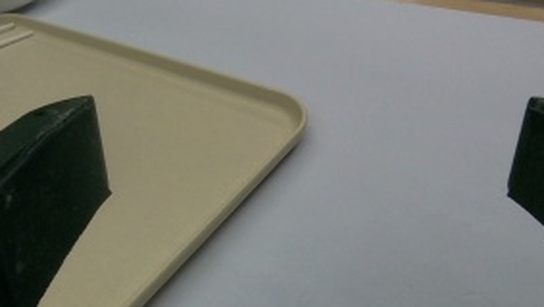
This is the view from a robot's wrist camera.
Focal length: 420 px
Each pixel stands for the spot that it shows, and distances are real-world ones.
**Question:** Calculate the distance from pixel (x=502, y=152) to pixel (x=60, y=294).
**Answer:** Roughly 0.240 m.

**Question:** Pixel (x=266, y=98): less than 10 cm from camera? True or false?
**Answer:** False.

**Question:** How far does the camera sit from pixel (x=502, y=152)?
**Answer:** It's roughly 0.240 m from the lens.

